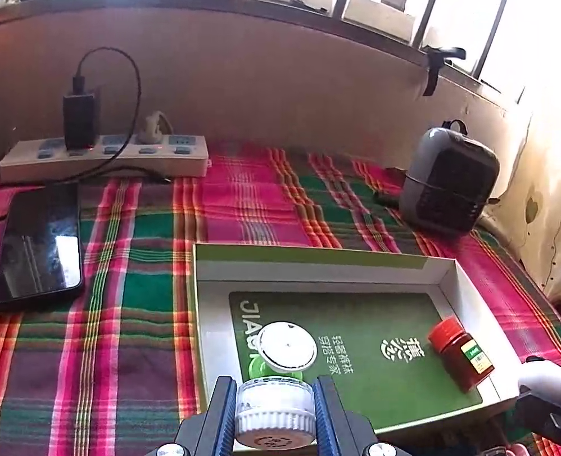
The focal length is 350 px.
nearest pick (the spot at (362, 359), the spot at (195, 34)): spot at (362, 359)
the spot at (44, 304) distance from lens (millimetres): 199
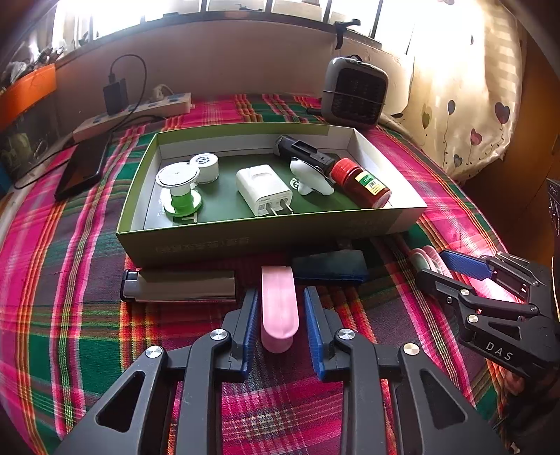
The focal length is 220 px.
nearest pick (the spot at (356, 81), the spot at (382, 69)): spot at (356, 81)
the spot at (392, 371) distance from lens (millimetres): 61
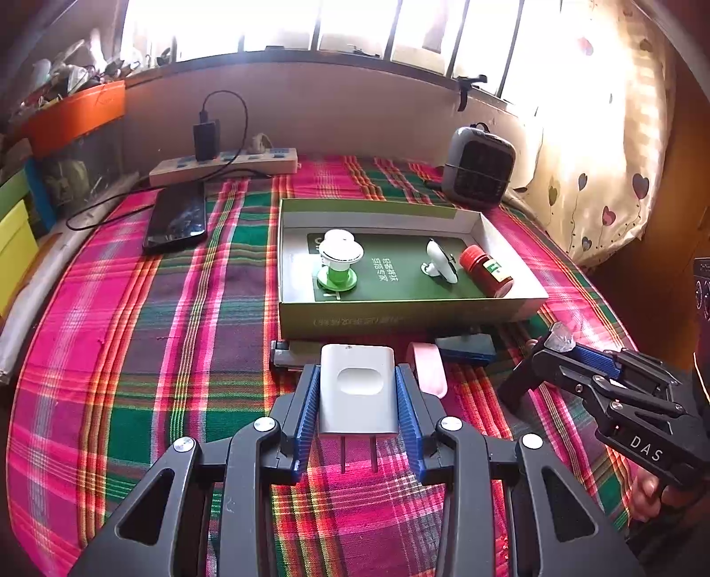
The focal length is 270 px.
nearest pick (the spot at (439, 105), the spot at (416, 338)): spot at (416, 338)
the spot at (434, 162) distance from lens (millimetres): 545
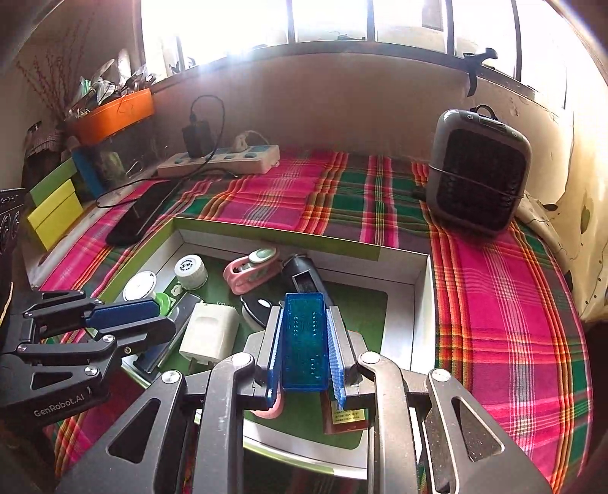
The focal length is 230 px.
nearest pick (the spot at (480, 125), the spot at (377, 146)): spot at (480, 125)
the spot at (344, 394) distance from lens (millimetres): 65
